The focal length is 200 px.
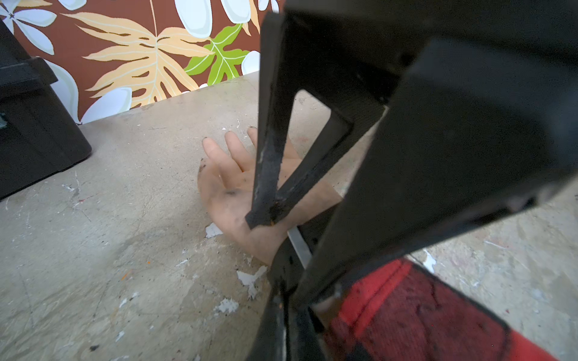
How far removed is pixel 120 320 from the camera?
0.132m

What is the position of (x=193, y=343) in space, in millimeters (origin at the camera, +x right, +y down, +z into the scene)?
(-56, 93, 121)

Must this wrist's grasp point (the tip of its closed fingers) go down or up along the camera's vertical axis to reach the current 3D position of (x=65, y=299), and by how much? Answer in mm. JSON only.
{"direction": "down", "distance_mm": 31}

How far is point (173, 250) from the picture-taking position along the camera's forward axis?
16.7 cm

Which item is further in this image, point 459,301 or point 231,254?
point 231,254

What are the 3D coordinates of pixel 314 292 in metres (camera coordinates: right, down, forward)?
(0.009, 0.035, 0.065)

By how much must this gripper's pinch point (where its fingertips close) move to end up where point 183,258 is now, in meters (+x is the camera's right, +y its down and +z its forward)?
(-0.083, 0.010, 0.067)

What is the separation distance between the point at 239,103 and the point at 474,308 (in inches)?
16.01

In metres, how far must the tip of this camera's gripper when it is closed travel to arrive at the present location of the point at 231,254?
0.079

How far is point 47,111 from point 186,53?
323mm

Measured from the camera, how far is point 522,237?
154 millimetres

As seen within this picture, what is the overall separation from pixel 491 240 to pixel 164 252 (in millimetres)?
257

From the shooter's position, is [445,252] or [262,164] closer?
[262,164]

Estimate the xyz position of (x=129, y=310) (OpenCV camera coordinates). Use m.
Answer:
(-0.106, 0.084, 0.136)

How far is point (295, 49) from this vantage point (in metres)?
0.066

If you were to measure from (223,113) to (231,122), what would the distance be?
0.045m

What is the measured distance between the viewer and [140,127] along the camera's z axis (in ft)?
1.153

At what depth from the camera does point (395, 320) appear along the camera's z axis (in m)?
0.073

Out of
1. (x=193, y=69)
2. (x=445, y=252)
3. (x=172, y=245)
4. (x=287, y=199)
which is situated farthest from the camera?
(x=193, y=69)

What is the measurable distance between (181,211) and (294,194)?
145 mm

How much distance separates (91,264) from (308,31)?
221mm

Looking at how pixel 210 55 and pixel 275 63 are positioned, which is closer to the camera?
pixel 275 63

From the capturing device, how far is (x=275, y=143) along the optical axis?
0.080m

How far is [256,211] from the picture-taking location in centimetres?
9.6

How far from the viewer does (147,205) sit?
207 mm

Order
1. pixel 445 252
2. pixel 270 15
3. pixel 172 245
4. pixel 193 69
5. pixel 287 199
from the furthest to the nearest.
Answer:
pixel 193 69 → pixel 172 245 → pixel 445 252 → pixel 287 199 → pixel 270 15

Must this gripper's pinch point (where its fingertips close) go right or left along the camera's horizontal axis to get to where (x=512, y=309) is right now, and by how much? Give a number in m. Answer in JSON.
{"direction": "right", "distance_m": 0.135}
